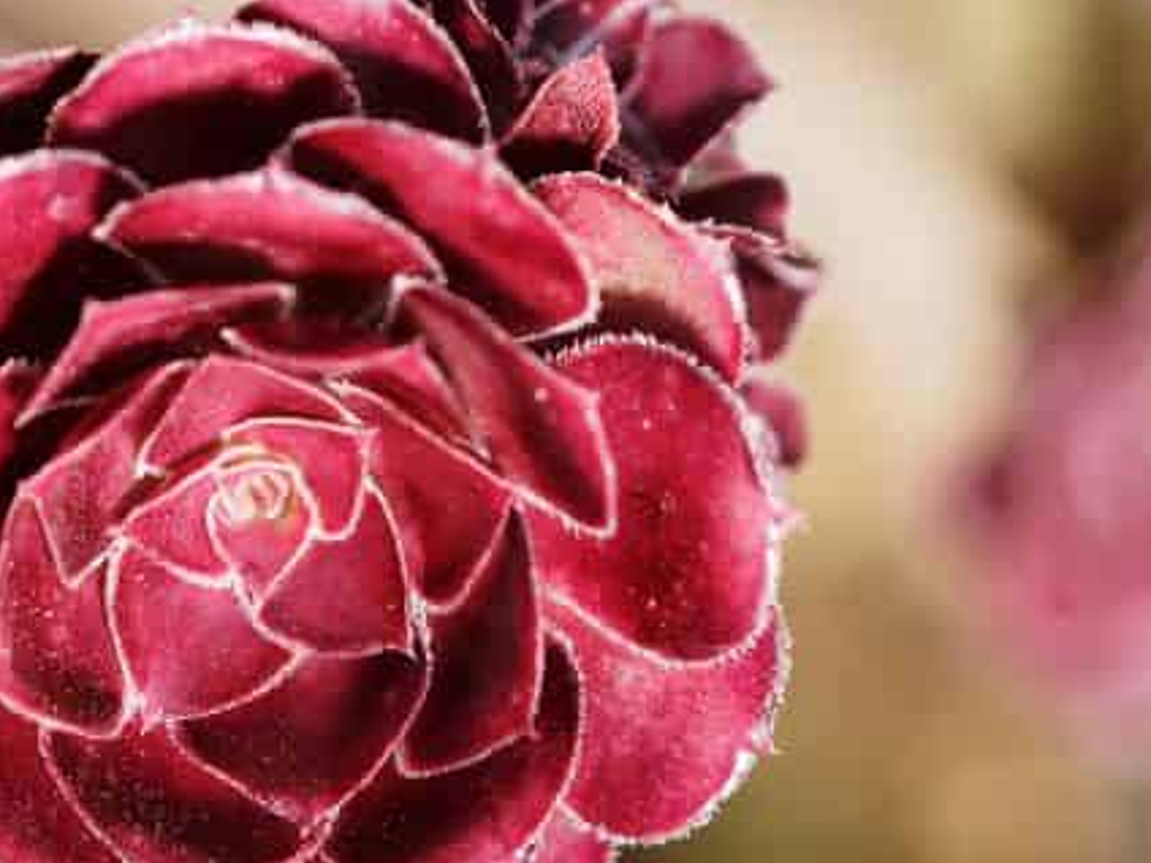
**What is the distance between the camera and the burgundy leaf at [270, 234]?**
The burgundy leaf at [270, 234] sits 199 millimeters from the camera.

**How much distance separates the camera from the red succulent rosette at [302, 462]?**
The camera sees the red succulent rosette at [302, 462] at a depth of 209 millimeters.

